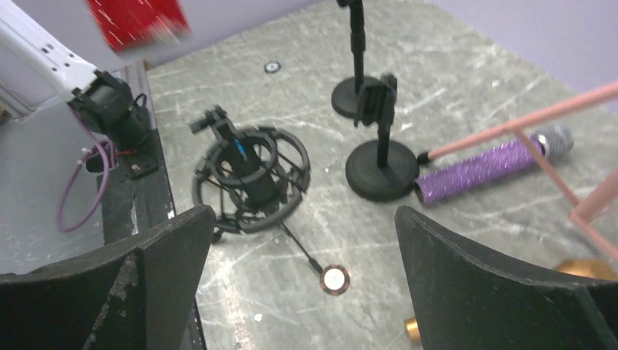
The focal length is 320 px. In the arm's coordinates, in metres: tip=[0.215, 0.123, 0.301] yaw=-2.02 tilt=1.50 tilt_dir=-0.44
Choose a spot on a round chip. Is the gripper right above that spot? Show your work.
Round chip: at (333, 276)
Going straight down, the gripper lands at: (345, 328)
Gap right in the picture: about -0.013 m
Gap up in the picture: about 0.064 m
Picture right, in the arm's axes = (cos(yaw), sin(yaw)) = (cos(-2.02), sin(-2.02)) = (-0.434, -0.901)
Picture up, in the arm's axes = (-sin(yaw), cos(yaw)) = (0.901, -0.434)
Move = gap right * picture right + gap up * picture up = -0.013 * (-0.434, -0.901) + 0.064 * (0.901, -0.434) = (0.063, -0.016) m
Target = tip + move = (0.215, 0.123) + (0.063, -0.016) = (0.278, 0.107) m
Distance to move = sqrt(0.063^2 + (-0.016)^2) = 0.065 m
Lined up (within 0.02 m)? 0.065 >= 0.02, so no
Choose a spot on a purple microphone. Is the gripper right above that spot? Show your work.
Purple microphone: at (507, 158)
Going straight down, the gripper lands at: (345, 328)
Gap right in the picture: about 0.245 m
Gap up in the picture: about 0.209 m
Picture right, in the arm's axes = (cos(yaw), sin(yaw)) = (cos(-2.02), sin(-2.02)) = (-0.434, -0.901)
Picture up, in the arm's axes = (-sin(yaw), cos(yaw)) = (0.901, -0.434)
Move = gap right * picture right + gap up * picture up = 0.245 * (-0.434, -0.901) + 0.209 * (0.901, -0.434) = (0.082, -0.311) m
Target = tip + move = (0.215, 0.123) + (0.082, -0.311) = (0.297, -0.188) m
Distance to move = sqrt(0.082^2 + (-0.311)^2) = 0.322 m
Lined up (within 0.02 m)? 0.322 >= 0.02, so no
